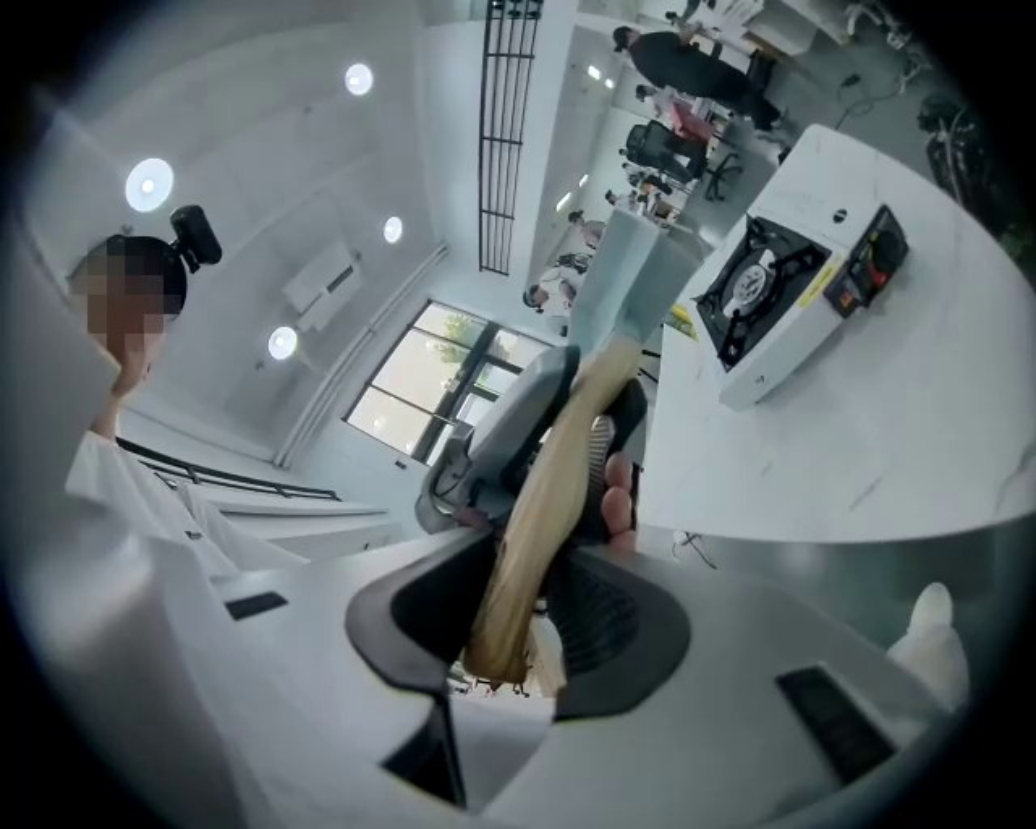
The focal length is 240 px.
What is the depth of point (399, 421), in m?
4.35
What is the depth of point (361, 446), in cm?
392.0
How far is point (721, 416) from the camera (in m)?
0.38
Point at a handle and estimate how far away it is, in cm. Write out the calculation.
Position in the image: (552, 499)
Opposite edges: (520, 494), (578, 515)
Size in pixels = √((578 - 520)² + (515 - 494)²) = 62 px
Physical size ≈ 2.4 cm
Depth = focal length · physical size / size in pixels = 240 · 2.4 / 62 = 9.3 cm
